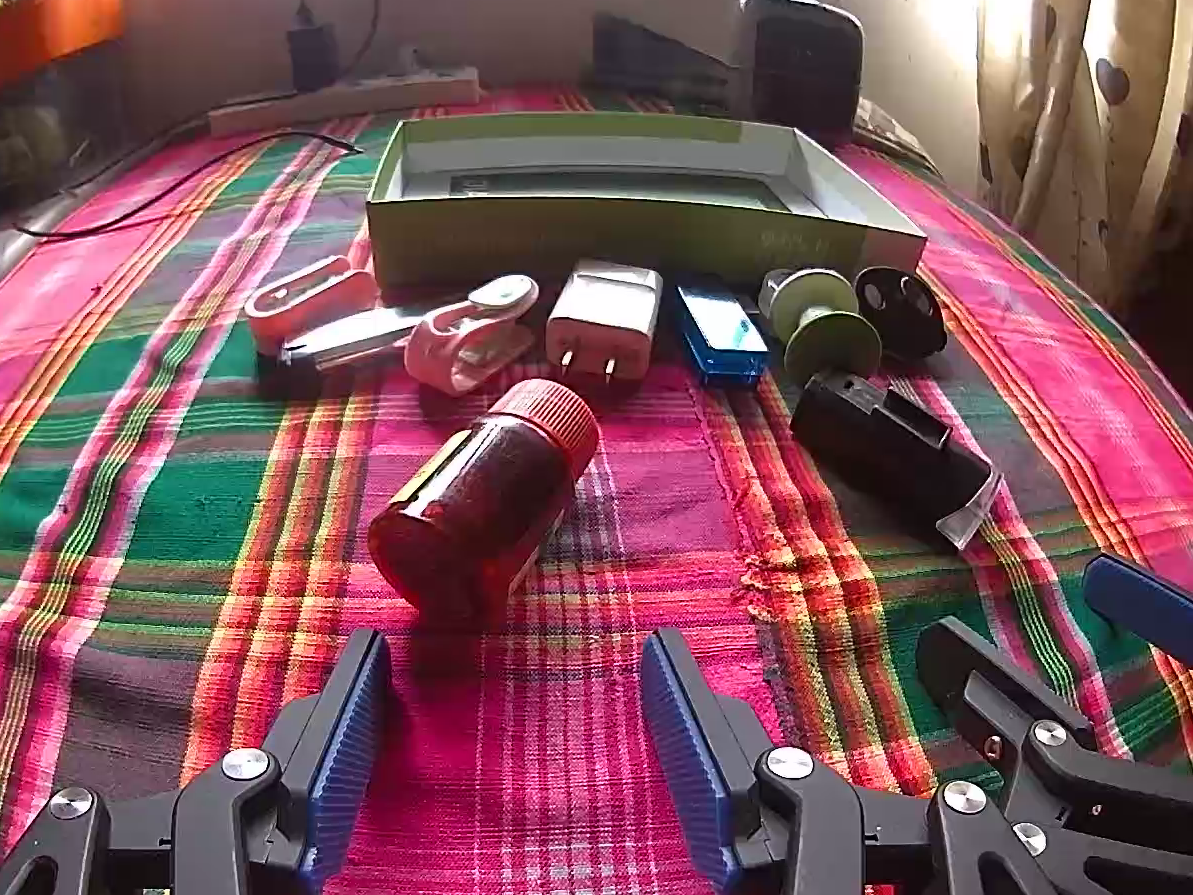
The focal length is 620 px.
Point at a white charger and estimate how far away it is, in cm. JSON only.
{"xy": [601, 323], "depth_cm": 18.1}
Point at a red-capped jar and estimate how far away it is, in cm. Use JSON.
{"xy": [456, 540], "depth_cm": 11.6}
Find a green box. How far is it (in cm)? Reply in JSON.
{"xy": [456, 183], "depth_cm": 30.8}
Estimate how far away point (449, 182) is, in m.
0.31
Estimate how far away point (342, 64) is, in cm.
52.1
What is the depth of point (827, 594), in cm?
13.5
